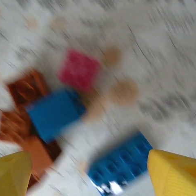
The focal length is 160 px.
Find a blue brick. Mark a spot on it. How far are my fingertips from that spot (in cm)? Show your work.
Where the fingertips would meet: at (89, 158), depth ≈ 9.3 cm
Blue brick: at (121, 163), depth ≈ 14.2 cm
Forward = object depth − fingertip depth = 14.2 − 9.3 = 4.9 cm
Right of the fingertips ≈ 2.9 cm
Down from the fingertips ≈ 2.3 cm
Total distance = √(forward² + right² + down²) = √(4.9² + 2.9² + 2.3²) = 6.1 cm
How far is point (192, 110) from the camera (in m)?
0.155
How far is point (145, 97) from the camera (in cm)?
16.0
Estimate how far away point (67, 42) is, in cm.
16.7
